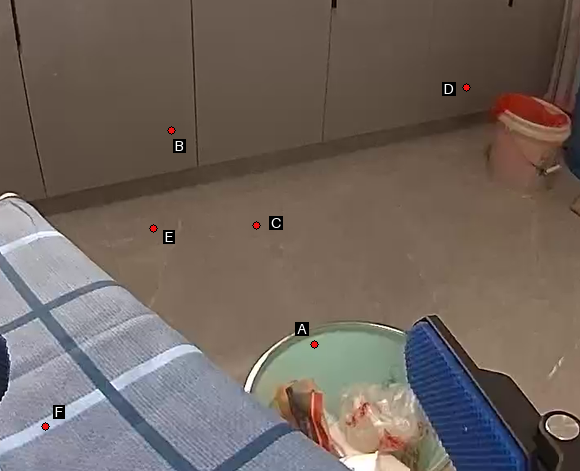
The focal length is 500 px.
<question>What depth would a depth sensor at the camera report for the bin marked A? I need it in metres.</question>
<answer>Around 0.55 m.</answer>
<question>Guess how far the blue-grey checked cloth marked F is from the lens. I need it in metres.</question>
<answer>Around 0.31 m.</answer>
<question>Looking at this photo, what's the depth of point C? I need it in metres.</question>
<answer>Around 1.32 m.</answer>
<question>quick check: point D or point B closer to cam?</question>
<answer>Point B.</answer>
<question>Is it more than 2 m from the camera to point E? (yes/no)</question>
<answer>No.</answer>
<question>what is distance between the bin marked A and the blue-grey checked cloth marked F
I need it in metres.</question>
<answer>Around 0.31 m.</answer>
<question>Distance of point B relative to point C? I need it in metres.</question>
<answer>Around 0.34 m.</answer>
